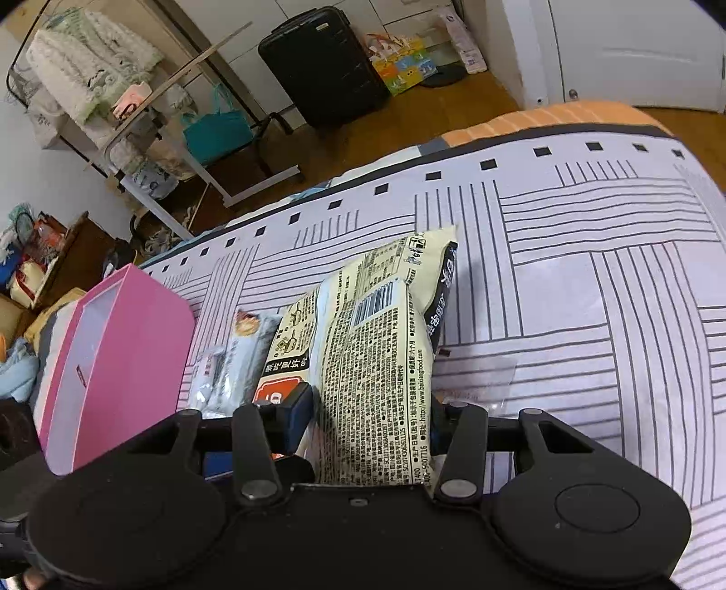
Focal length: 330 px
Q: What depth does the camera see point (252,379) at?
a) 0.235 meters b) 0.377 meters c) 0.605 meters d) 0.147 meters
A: a)
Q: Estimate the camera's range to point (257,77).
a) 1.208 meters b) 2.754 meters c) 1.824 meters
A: a)
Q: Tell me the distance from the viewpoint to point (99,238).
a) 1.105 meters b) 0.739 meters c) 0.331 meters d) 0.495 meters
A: a)
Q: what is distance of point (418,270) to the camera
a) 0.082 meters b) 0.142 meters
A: b)
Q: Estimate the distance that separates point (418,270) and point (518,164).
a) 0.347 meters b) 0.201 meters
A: b)
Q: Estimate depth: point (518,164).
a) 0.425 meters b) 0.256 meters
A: b)
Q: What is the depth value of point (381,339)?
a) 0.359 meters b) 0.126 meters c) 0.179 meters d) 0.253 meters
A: b)
